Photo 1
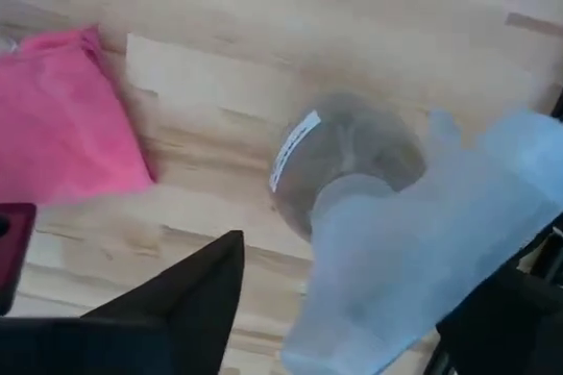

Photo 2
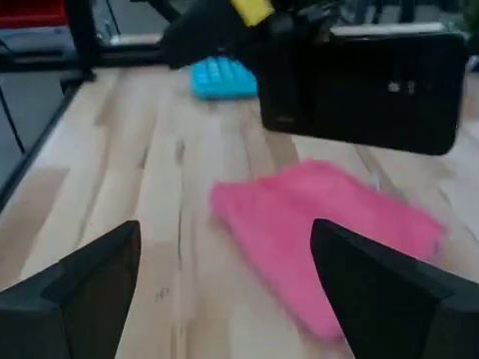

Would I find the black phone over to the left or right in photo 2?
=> right
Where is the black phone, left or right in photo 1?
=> left
